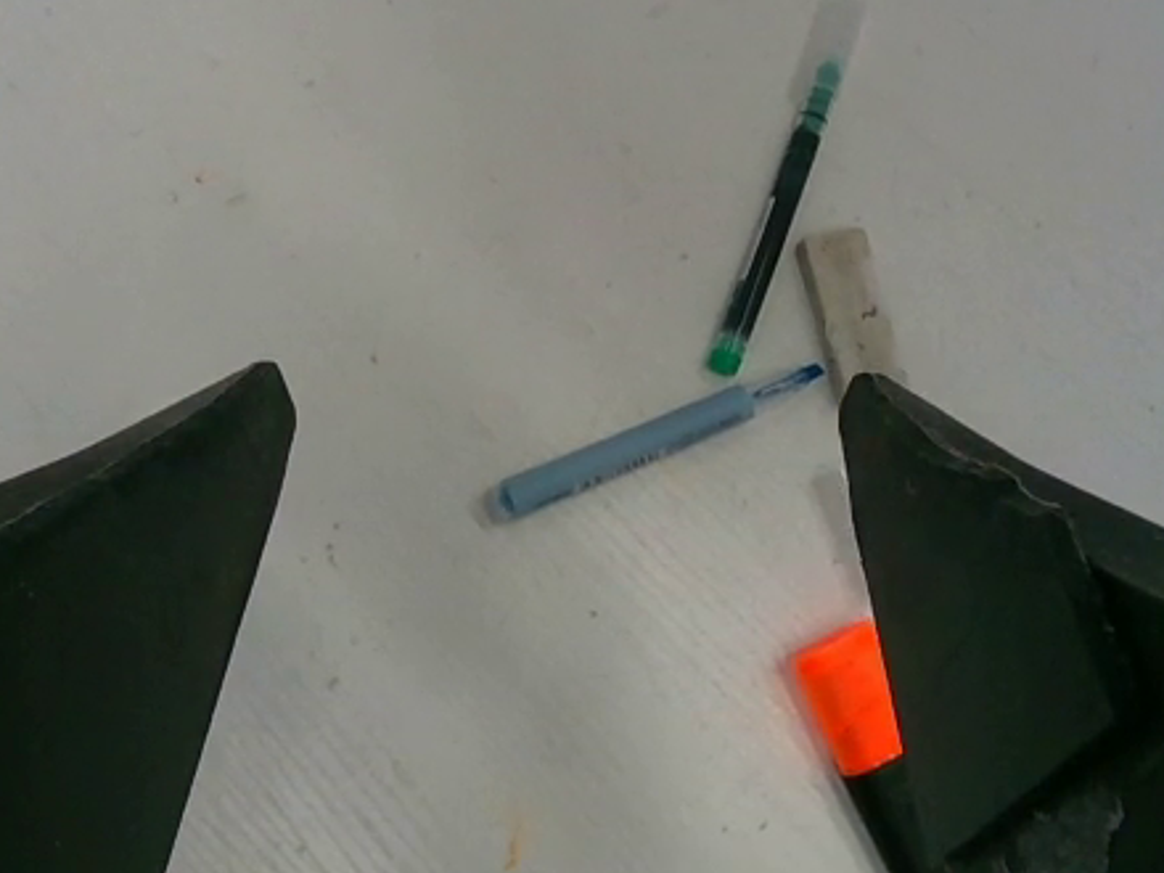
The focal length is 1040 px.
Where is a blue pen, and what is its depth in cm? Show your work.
Position in the image: (654, 448)
Edges: (484, 510), (821, 371)
Apparent size = √((821 − 484)² + (510 − 371)²) = 365 px
Actual size ≈ 10.8 cm
Distance = focal length × actual size / apparent size = 1040 × 10.8 / 365 = 30.8 cm
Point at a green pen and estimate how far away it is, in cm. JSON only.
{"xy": [773, 228], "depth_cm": 32.5}
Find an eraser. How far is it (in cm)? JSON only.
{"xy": [850, 308], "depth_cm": 31.3}
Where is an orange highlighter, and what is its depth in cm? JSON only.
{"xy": [845, 686], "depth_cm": 27.3}
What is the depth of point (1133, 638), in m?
0.070
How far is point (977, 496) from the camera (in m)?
0.099
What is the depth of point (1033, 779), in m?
0.086
